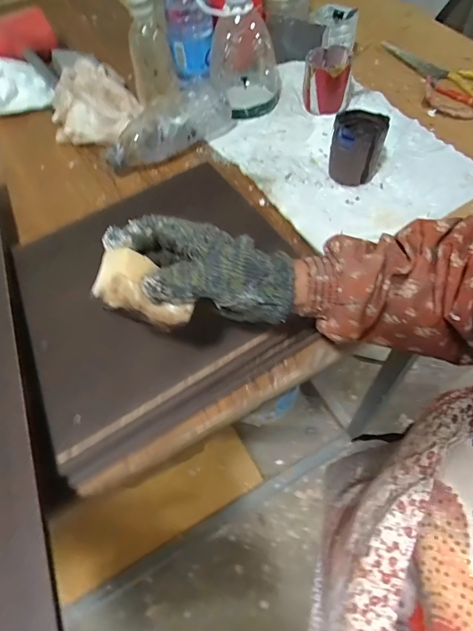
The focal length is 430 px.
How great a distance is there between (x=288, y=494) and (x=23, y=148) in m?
1.04

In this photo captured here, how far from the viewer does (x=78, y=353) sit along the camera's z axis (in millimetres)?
566

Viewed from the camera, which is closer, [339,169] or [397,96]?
[339,169]

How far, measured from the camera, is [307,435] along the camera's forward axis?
128.0cm

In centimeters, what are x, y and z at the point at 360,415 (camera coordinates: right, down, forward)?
(33.7, 27.1, 115.3)

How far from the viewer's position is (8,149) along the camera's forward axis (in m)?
0.64

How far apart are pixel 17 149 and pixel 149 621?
1078mm

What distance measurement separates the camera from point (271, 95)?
67.6 cm

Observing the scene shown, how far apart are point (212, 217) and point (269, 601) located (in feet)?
3.21

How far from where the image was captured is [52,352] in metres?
0.55

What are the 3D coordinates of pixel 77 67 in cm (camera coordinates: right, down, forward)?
(-24.7, -38.6, 66.1)

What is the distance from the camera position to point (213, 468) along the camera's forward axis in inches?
47.35

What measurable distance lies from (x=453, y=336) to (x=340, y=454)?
3.122 feet

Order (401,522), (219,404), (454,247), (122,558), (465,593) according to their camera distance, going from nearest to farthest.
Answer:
(465,593) → (401,522) → (454,247) → (219,404) → (122,558)

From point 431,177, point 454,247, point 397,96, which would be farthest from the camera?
point 397,96

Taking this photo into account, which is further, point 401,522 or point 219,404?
point 219,404

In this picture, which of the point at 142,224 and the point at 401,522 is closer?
the point at 401,522

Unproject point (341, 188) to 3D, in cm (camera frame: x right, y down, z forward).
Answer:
(14.2, -17.3, 57.5)

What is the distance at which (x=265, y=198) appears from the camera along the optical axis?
0.57 meters

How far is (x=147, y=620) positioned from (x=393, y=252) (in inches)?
43.71

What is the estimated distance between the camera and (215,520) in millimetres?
1159

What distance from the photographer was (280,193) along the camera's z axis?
0.57 metres

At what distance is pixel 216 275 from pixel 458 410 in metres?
0.18
